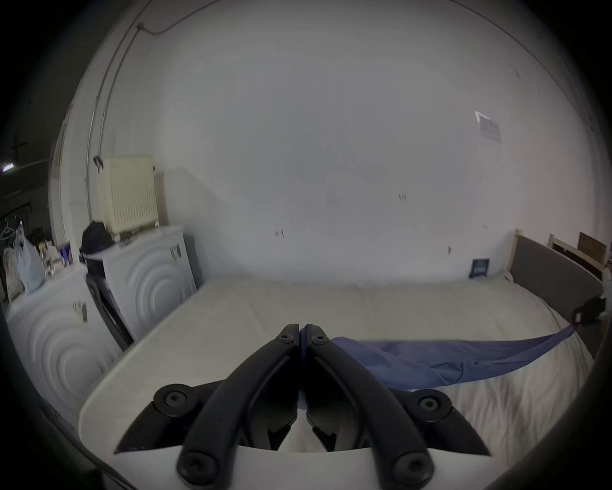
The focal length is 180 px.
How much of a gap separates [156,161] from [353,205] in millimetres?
1445

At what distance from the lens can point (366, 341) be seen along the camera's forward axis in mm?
529

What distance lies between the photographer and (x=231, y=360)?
0.458 m

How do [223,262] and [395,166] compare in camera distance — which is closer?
[395,166]

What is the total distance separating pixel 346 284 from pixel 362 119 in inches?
33.53

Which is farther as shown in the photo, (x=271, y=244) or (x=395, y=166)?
(x=271, y=244)

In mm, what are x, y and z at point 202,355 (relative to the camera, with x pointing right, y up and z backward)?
(-335, -356, -456)

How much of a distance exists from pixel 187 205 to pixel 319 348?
128.4 centimetres

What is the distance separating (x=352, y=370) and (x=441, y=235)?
1.067 metres

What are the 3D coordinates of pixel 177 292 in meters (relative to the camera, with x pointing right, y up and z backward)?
(-0.762, -0.277, -0.880)

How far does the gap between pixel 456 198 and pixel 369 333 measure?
0.852m

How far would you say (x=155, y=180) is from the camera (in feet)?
3.360

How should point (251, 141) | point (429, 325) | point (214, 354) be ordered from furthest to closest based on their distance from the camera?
1. point (251, 141)
2. point (429, 325)
3. point (214, 354)

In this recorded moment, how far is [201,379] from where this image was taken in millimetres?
370

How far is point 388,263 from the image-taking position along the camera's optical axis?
92.8 centimetres

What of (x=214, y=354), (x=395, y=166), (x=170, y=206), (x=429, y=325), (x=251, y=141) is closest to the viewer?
(x=214, y=354)

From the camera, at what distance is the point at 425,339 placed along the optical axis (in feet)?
1.597

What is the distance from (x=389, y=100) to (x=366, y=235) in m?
0.740

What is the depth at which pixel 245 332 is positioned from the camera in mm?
585

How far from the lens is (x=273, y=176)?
0.892 metres

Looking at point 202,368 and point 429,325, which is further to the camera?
point 429,325

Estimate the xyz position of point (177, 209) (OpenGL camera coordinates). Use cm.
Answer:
(-90.8, 25.8, -105.5)

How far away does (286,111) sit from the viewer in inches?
30.40
